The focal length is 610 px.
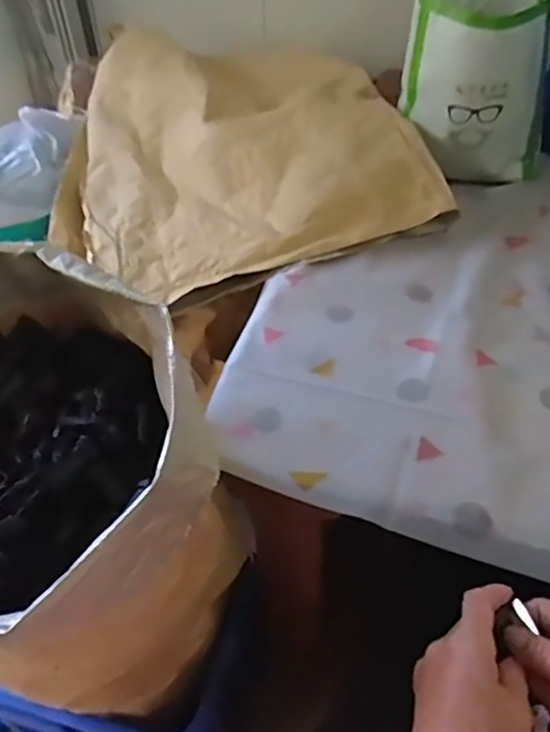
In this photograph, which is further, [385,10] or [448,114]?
[385,10]

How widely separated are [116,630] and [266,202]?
578mm

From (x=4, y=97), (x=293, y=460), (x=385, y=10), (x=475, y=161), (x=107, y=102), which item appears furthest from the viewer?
(x=4, y=97)

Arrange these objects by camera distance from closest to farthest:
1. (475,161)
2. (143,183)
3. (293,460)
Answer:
(293,460)
(475,161)
(143,183)

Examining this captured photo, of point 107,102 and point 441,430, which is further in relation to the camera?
point 107,102

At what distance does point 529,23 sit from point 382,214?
26.3cm

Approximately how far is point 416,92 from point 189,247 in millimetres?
379

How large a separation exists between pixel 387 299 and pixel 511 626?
38.8 cm

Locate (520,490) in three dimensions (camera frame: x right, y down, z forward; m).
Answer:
(0.211, 0.107, 0.535)

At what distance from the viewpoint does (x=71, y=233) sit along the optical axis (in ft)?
3.036

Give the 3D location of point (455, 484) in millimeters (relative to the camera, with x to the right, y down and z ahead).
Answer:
(157, 103, 540)

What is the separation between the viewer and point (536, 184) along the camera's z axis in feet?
2.807

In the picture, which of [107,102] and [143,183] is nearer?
[143,183]

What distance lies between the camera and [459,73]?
0.747 metres

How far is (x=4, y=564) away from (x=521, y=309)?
1.892 ft

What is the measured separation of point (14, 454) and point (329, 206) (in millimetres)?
468

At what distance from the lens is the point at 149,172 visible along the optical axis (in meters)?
0.937

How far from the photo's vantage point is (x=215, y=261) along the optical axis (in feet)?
2.692

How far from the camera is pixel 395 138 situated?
2.733 feet

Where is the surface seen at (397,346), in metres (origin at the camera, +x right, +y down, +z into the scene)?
(0.134, -0.021, 0.673)

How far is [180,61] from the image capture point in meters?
1.029

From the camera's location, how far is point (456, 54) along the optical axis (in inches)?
28.87

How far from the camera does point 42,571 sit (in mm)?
476
